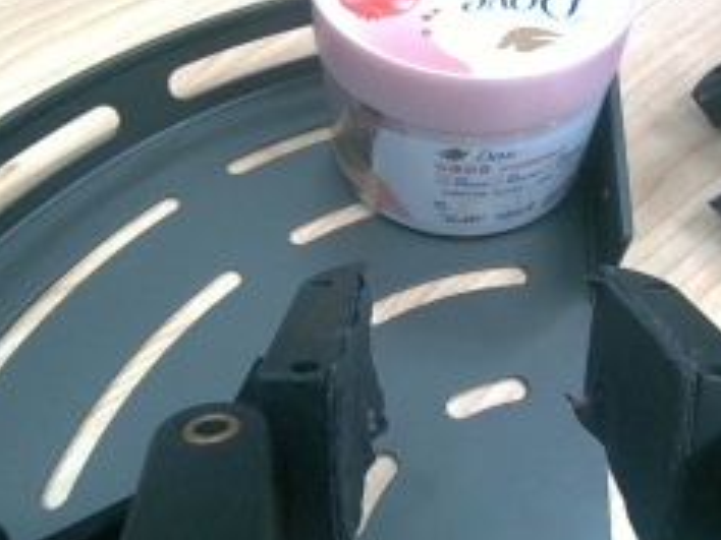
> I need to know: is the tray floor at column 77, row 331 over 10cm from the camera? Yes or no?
Yes
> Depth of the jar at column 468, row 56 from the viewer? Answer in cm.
Around 17.4cm
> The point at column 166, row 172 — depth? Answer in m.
Around 0.249m
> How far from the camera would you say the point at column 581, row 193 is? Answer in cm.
Around 23.5cm
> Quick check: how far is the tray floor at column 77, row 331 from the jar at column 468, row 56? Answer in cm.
Around 14.5cm
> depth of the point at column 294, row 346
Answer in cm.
Around 8.3cm
